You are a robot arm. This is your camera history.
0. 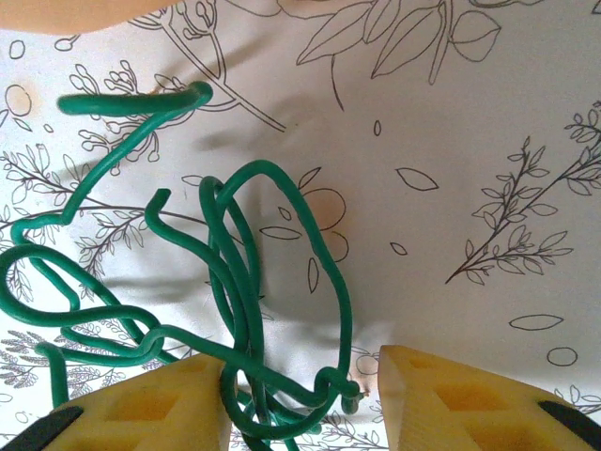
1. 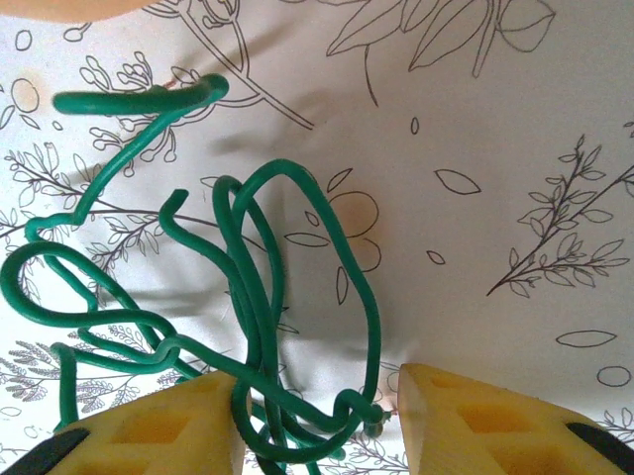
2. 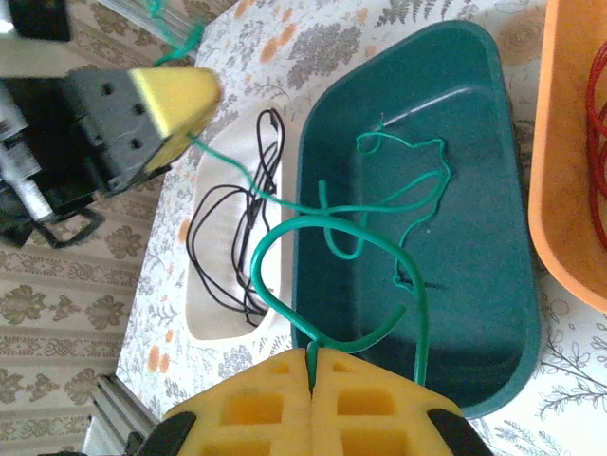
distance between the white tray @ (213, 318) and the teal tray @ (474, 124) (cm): 31.4
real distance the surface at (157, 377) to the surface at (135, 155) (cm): 45.9
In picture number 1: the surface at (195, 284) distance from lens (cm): 10.8
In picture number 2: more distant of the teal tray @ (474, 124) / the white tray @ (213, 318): white tray
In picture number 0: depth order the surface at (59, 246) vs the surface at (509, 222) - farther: surface at (59, 246)
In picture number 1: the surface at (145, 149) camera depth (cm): 9.9
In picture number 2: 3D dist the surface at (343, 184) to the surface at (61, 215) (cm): 22.2
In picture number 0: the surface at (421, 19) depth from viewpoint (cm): 7.5
